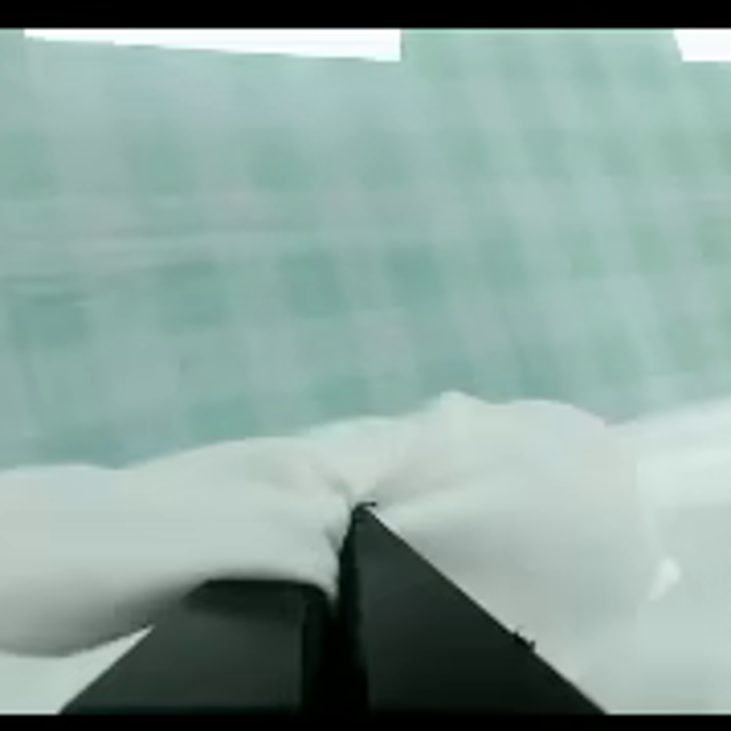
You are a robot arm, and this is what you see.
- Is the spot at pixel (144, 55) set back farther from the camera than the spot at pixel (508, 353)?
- No
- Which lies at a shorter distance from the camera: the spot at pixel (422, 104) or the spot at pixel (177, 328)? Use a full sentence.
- Of the spot at pixel (422, 104) and the spot at pixel (177, 328), the one in front from the camera's view is the spot at pixel (177, 328).
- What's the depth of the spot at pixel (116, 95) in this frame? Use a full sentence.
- Along the camera's viewing axis, the spot at pixel (116, 95) is 51.2 cm out.
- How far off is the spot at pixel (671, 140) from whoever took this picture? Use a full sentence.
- The distance from the camera to the spot at pixel (671, 140) is 77.5 cm.
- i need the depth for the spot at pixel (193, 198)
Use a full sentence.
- Seen from the camera, the spot at pixel (193, 198) lies at a depth of 52.2 cm.
